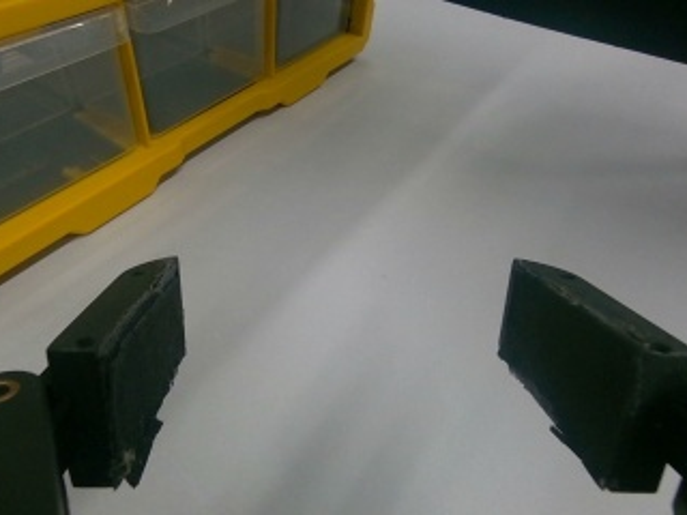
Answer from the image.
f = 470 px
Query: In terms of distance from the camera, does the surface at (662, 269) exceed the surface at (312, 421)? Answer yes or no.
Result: yes
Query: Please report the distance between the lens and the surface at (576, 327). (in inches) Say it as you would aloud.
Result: three inches
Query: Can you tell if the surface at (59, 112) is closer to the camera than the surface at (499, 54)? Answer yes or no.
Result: yes
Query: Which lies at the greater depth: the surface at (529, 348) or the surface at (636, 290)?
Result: the surface at (636, 290)
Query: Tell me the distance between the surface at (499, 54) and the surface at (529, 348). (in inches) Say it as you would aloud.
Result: nineteen inches
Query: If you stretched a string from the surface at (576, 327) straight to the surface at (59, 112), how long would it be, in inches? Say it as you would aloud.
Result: ten inches
